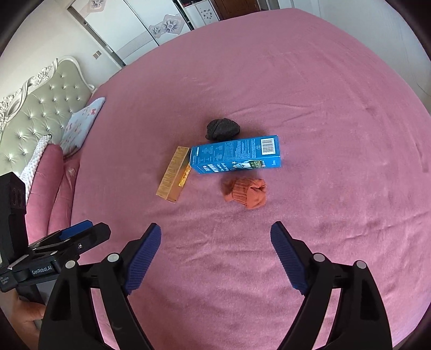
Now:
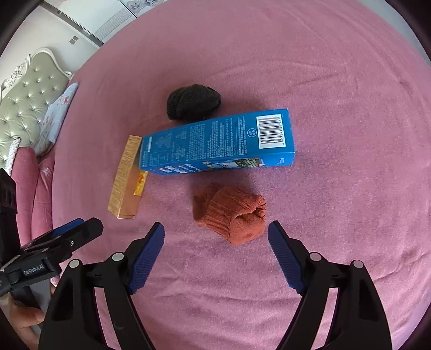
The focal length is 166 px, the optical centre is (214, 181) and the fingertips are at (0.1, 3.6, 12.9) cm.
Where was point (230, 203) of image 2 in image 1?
[247, 181]
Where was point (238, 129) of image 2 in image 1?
[251, 145]
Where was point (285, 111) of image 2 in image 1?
[276, 136]
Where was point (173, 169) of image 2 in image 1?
[212, 167]
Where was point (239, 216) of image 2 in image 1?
[251, 188]
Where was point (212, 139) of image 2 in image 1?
[237, 150]
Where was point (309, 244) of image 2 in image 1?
[293, 211]
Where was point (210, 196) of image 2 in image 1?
[234, 182]
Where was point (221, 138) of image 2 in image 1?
[242, 149]
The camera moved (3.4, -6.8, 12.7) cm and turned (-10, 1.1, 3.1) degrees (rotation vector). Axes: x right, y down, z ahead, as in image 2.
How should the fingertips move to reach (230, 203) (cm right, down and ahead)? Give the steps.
Match in image 1: (247, 181)
Lens distortion: small
Corrected for the turn = (247, 181) rotated by (10, -1.1, -3.1) degrees = (243, 150)
Parallax in y = 150 - 203 = -53 px
Pixels from centre = 150 - 181 = -31 px
Depth = (focal length × move down - pixels from centre × move ahead) / parallax = (166 × (-6.8) - (-31) × 12.7) / (-53) = (-1128.8 - (-393.7)) / (-53) = -735.1 / (-53) = 13.9 cm
Right of the camera = (x - centre x) × depth / focal length = (230 - 214) × 13.9 / 166 = 1.3 cm
Down from the camera = (y - centre y) × depth / focal length = (203 - 181) × 13.9 / 166 = 1.8 cm
From the fingertips = (right, down, depth) - fingertips = (1.3, 1.8, 13.9) - (0.1, 3.6, 12.9) = (1.2, -1.8, 1.0) cm
If I closed now, would that point be between the fingertips? maybe
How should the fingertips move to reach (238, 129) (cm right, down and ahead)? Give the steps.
Match in image 1: (251, 145)
Lens distortion: too large to triangulate
Depth ≈ 14.8 cm
Right of the camera ≈ 2.2 cm
Down from the camera ≈ -4.8 cm
From the fingertips = (right, down, depth) - fingertips = (2.2, -4.8, 14.8) - (0.1, 3.6, 12.9) = (2.1, -8.4, 1.9) cm
If I closed now, would that point be between the fingertips? no
